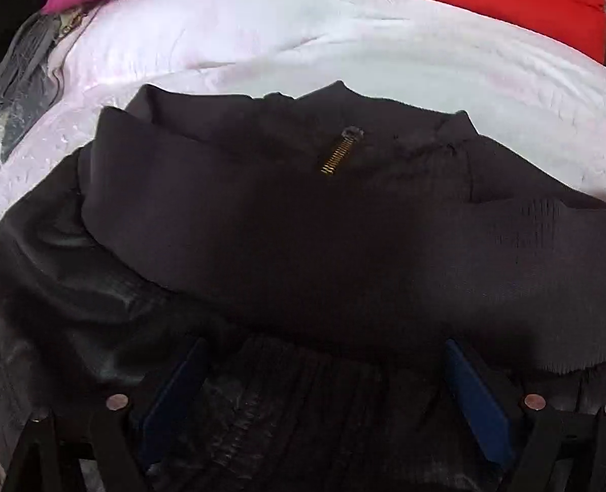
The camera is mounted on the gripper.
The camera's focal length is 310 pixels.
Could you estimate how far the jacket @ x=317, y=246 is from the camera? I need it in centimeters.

Around 12.5 cm

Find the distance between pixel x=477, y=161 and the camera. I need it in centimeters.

Around 15.1 cm

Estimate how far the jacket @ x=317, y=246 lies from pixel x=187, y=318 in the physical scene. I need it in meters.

Around 0.061 m

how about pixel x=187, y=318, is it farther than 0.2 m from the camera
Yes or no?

No

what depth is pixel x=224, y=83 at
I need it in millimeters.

Around 247 mm

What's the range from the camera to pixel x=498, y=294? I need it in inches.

Around 4.2 in

